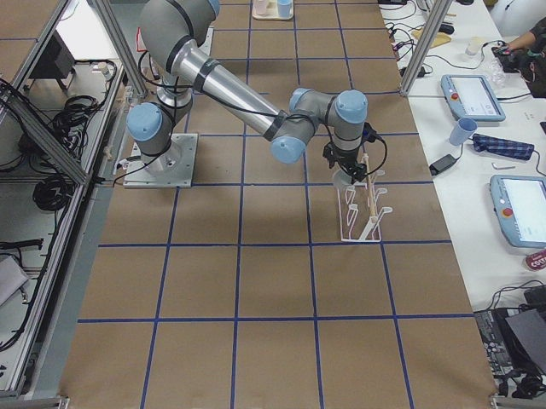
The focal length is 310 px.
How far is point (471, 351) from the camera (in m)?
0.894
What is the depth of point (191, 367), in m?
0.885
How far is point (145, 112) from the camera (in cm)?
103.5
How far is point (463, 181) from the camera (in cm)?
127.0
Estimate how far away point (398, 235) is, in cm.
107.1
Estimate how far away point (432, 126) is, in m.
1.411
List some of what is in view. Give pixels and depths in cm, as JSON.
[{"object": "red round tin", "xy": [535, 262], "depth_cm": 105.2}, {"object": "black laptop", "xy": [525, 328], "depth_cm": 88.3}, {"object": "folded blue plaid umbrella", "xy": [495, 145], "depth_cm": 130.9}, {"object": "aluminium frame post", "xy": [435, 20], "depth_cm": 111.3}]
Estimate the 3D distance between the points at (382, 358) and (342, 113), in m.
0.683
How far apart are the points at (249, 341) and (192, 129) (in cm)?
85.2
